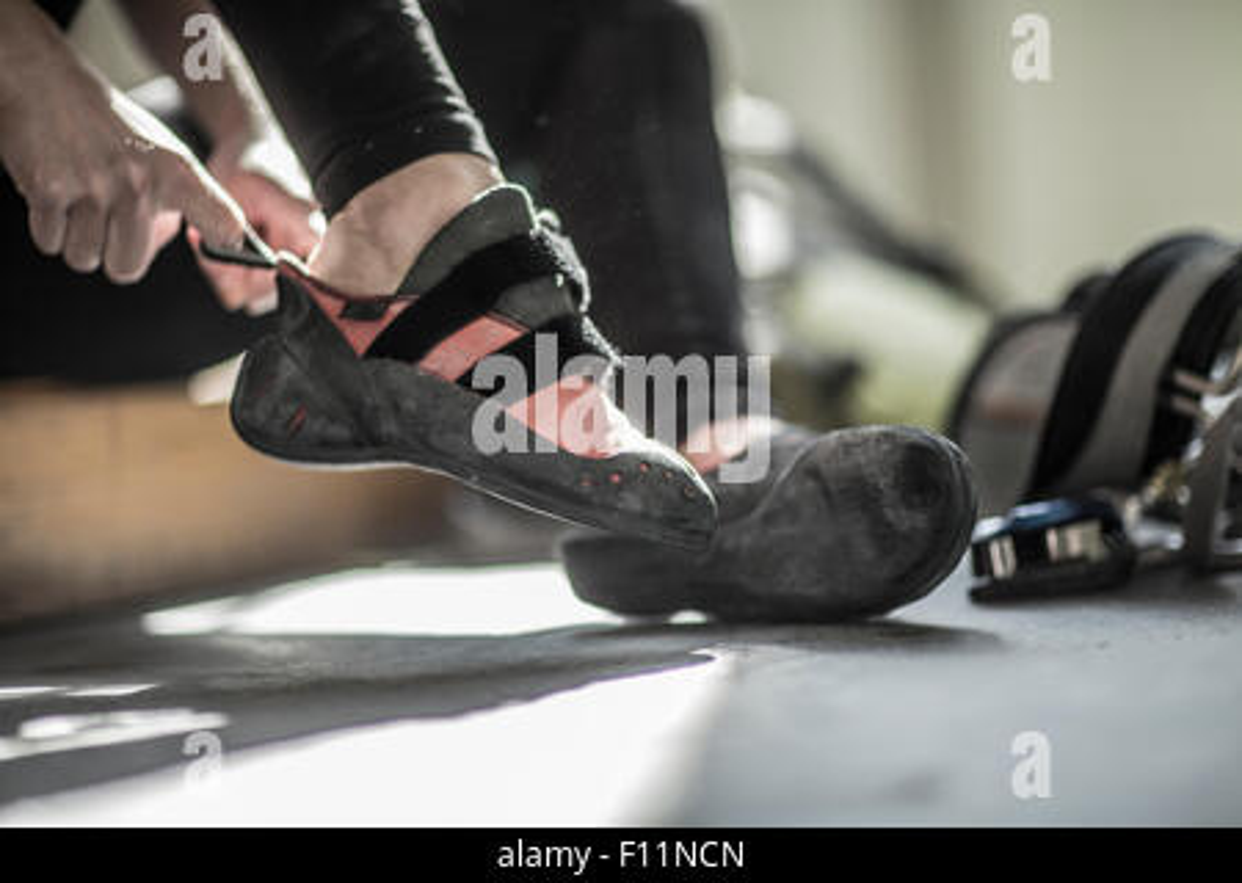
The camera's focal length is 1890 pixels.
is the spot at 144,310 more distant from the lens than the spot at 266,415 yes
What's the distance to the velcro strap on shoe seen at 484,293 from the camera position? 35.7 in
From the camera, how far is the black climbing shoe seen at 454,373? 35.8 in
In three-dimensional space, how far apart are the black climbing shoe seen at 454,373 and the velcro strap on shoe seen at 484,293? 1.6 in
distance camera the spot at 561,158 38.7 in
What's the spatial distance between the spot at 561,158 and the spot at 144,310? 18.0 in
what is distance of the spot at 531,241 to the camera 35.9 in
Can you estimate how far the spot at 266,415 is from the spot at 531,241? 6.0 in
